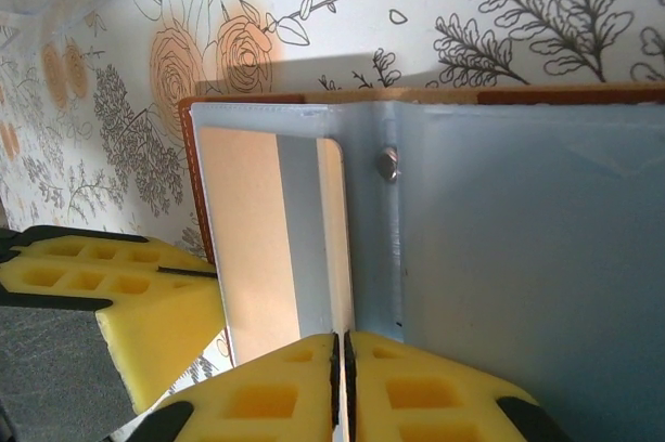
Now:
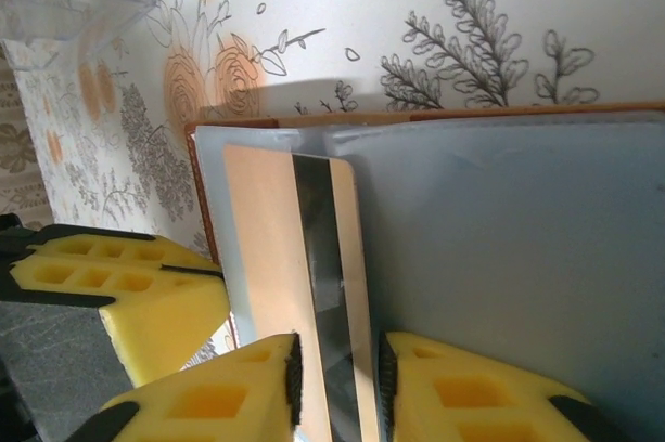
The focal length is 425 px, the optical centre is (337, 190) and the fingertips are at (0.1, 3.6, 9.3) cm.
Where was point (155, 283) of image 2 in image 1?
[153, 285]
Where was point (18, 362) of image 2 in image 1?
[3, 372]
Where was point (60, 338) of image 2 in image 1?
[51, 345]
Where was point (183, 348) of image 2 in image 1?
[182, 354]
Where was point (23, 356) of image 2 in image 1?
[9, 366]
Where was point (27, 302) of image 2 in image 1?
[16, 306]
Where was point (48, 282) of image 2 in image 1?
[37, 284]
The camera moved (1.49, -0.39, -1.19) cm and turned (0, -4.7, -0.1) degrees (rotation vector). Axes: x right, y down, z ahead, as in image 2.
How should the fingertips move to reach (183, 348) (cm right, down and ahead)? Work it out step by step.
Match in image 1: (182, 354)
Lens distortion: small
With the camera's turn undone = (182, 354) rotated by (0, 4.7, 0.1) degrees = (220, 350)
Parallax in x = 220 - 183 = 37 px
Pixels from centre = 220 - 337 = -117 px
Depth = (focal length * move right - pixels from centre * move ahead) / parallax = (425 * 1.49 - (-117) * (-1.19)) / 37 = (633.25 - 139.23) / 37 = 494.02 / 37 = 13.4 cm
Right of the camera = (x - centre x) * depth / focal length = (183 - 337) * 13.4 / 425 = -4.9 cm
Down from the camera = (y - centre y) * depth / focal length = (348 - 190) * 13.4 / 425 = 5.0 cm
From the fingertips = (right, down, depth) - fingertips = (-4.9, 5.0, 13.4) - (0.1, 3.6, 9.3) = (-5.0, 1.4, 4.1) cm
Between the fingers? no
